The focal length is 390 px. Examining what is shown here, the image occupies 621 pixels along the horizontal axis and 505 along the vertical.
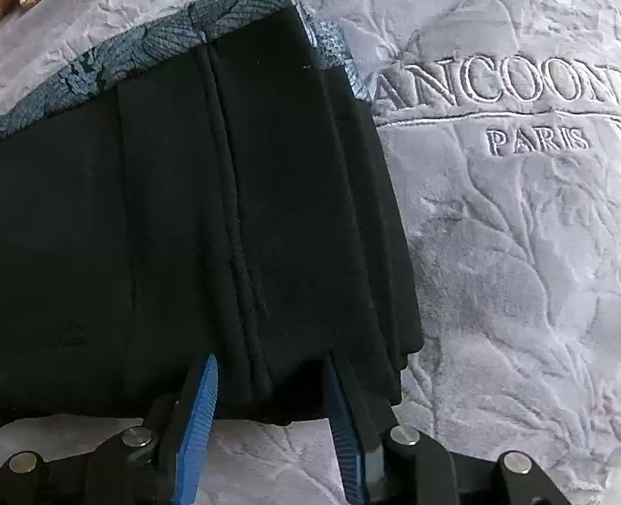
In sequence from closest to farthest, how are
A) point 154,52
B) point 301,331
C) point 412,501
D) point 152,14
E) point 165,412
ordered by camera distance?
point 412,501 < point 165,412 < point 301,331 < point 154,52 < point 152,14

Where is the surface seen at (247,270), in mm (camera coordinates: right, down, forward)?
(-22, 6, 134)

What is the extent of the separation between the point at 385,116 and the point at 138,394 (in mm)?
170

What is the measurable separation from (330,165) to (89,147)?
12.1cm

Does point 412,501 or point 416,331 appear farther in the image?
point 416,331

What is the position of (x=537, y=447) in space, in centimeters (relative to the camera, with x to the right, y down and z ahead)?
(9.5, 7.7, 12.5)

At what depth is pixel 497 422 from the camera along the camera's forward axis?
0.432 feet

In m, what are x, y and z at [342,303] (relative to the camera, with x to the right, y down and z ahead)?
(0.011, 0.017, 0.128)

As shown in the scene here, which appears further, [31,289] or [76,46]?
[76,46]

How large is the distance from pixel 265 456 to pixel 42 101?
221 mm

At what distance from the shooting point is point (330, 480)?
14.3 cm

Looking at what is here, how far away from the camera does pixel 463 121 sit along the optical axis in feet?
0.561

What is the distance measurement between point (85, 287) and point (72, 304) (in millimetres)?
12

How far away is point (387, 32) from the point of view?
0.183m

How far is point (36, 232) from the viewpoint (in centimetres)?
16.4

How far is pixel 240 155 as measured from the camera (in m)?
0.141

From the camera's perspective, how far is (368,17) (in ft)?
0.602

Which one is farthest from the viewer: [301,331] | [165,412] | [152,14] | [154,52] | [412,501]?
[152,14]

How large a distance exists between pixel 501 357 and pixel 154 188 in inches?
6.18

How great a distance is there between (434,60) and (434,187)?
7.0cm

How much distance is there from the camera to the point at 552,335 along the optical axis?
13.7cm

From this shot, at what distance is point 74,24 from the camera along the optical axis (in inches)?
9.67

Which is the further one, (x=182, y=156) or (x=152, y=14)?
(x=152, y=14)
